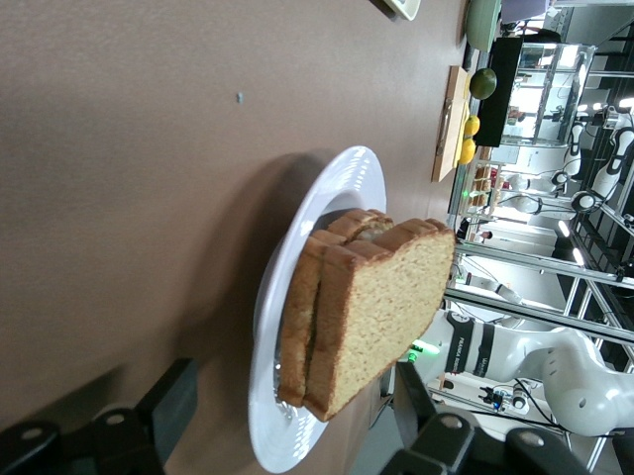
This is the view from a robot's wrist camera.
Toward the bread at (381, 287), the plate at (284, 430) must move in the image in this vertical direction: up.
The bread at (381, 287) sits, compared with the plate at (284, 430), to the right in the photo.
